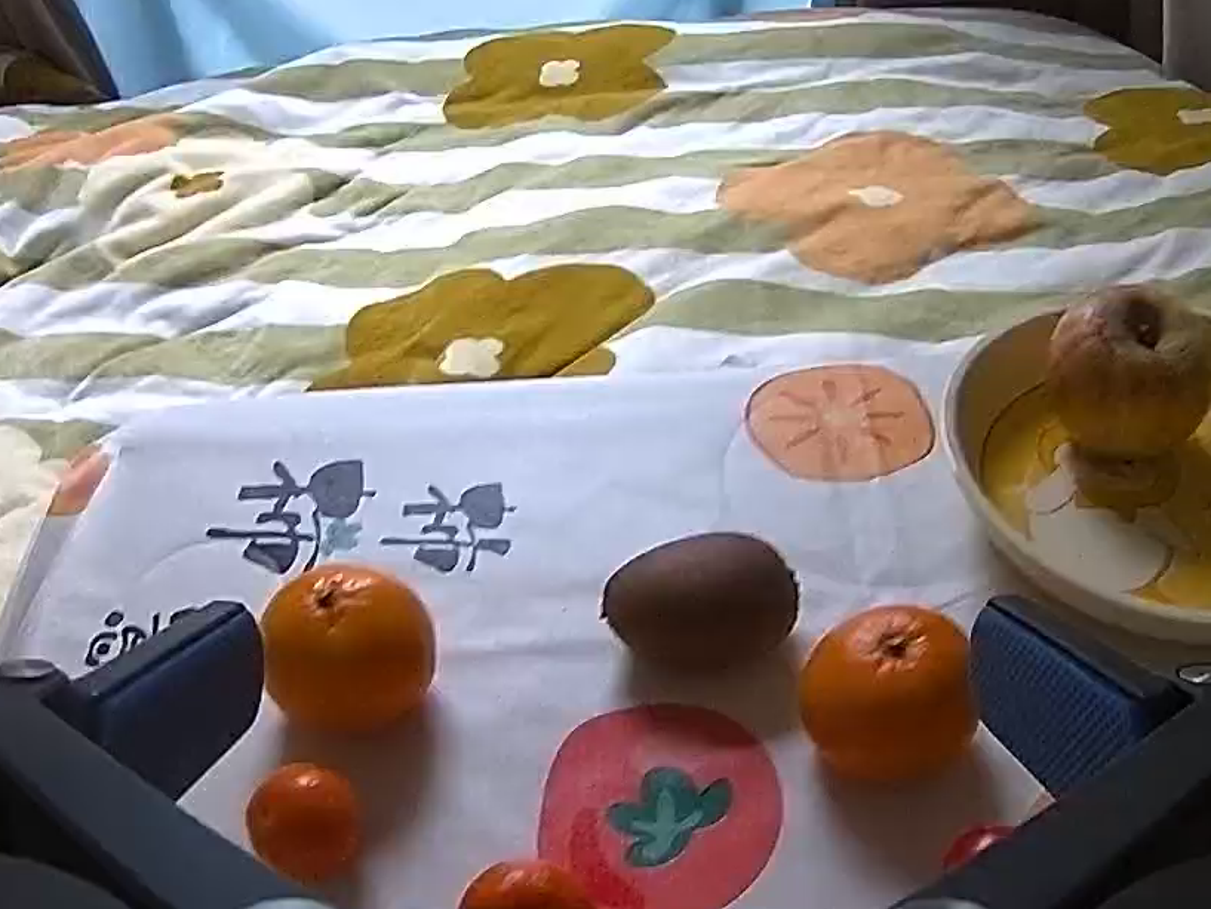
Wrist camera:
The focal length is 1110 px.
To shift a zoomed-in viewing window from the kiwi over to the brown fruit at (1131, 378), would the window move right or left? Answer in JSON.
Answer: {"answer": "right"}
If this photo were mirrored horizontally, would the brown fruit at (1131, 378) appear to the right or left of the kiwi? Answer in JSON.
Answer: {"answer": "left"}
If you crop this photo a little at a time from the bottom edge, which of the kiwi or the brown fruit at (1131, 378) gets cut off first? Answer in JSON.
Answer: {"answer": "the kiwi"}
